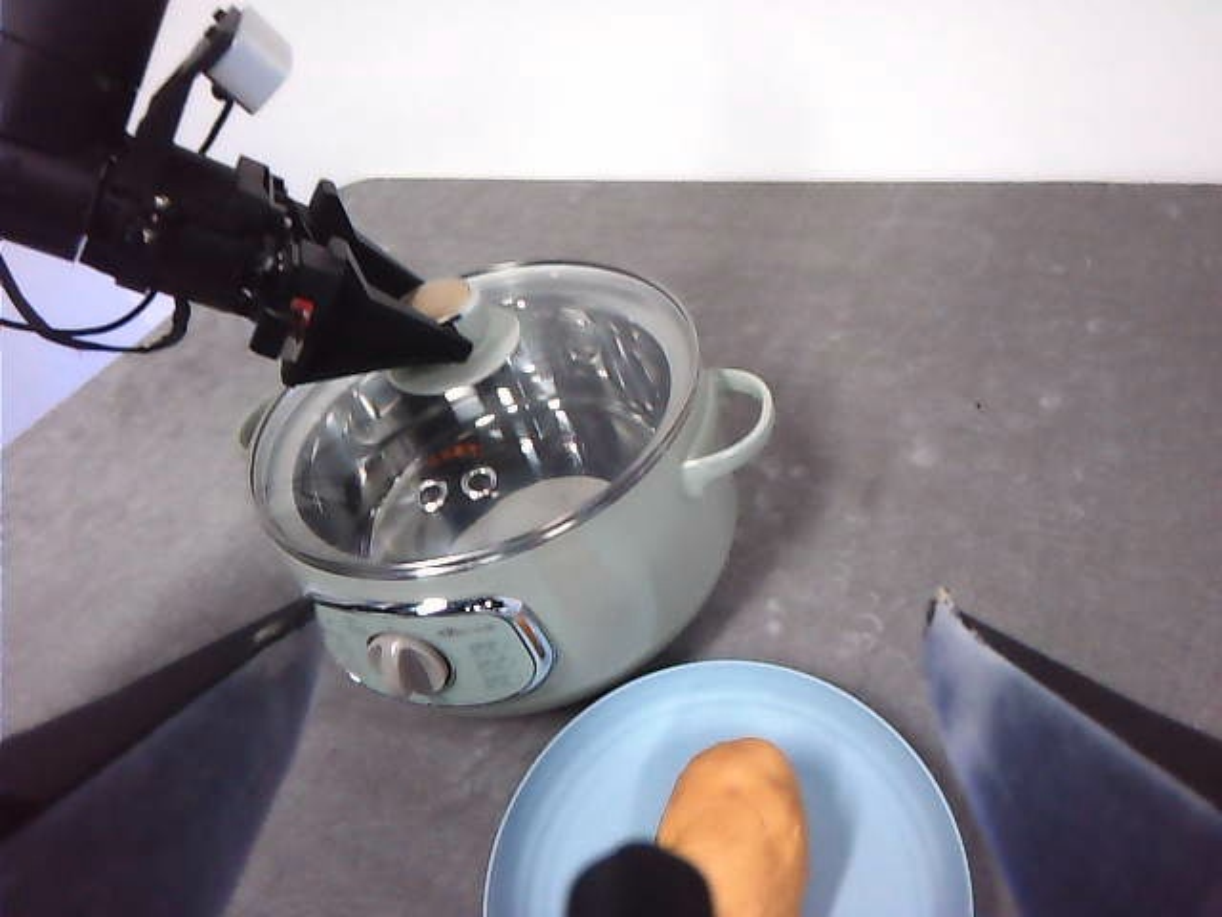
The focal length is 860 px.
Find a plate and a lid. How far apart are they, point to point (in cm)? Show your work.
Plate: pixel (888, 854), depth ≈ 36.6 cm
Lid: pixel (388, 476), depth ≈ 51.3 cm
Offset in the image plane ≈ 29.7 cm
Depth offset = 51.3 - 36.6 = 14.7 cm
Distance = √(offset in the image plane² + depth offset²) = √(29.7² + 14.7²) = 33.1 cm
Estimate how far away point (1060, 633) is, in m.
0.425
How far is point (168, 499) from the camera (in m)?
0.667
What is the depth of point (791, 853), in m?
0.332
